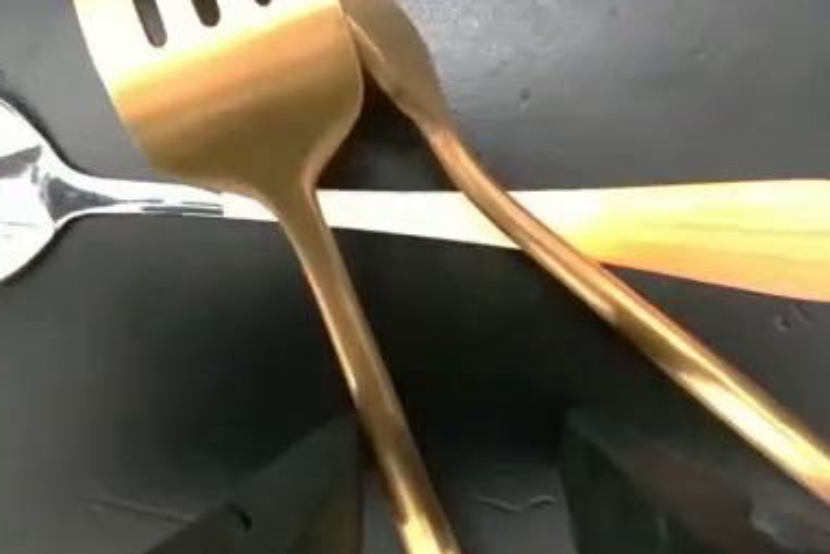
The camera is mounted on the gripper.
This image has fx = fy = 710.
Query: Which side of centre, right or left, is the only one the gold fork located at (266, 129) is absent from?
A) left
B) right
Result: B
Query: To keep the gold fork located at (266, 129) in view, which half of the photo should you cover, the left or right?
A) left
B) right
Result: B
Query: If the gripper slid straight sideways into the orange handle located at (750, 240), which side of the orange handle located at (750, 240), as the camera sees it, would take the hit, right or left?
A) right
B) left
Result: B
